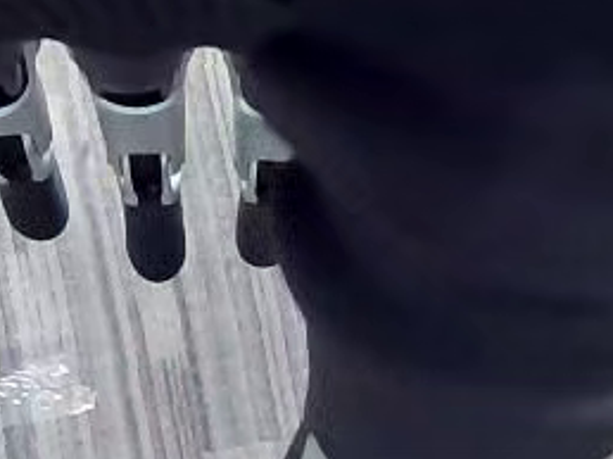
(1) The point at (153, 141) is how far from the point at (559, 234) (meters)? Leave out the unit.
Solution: 0.113
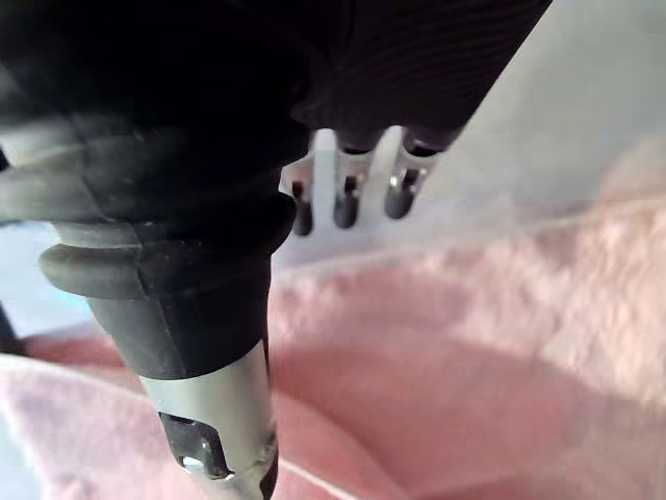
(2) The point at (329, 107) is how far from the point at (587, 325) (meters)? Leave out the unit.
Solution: 0.265
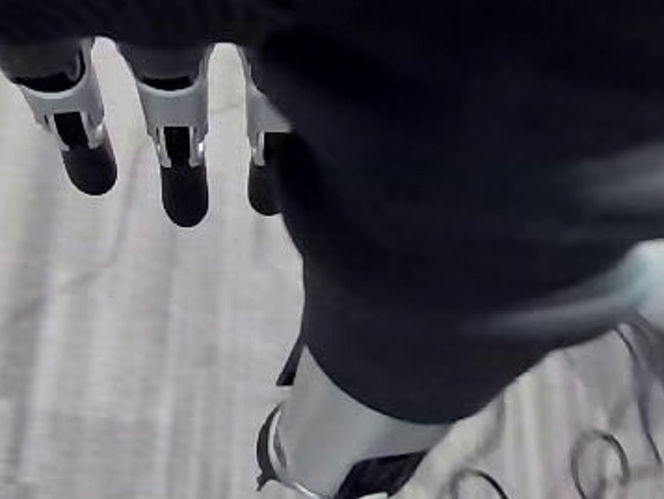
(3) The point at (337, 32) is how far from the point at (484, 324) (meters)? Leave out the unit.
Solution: 0.054
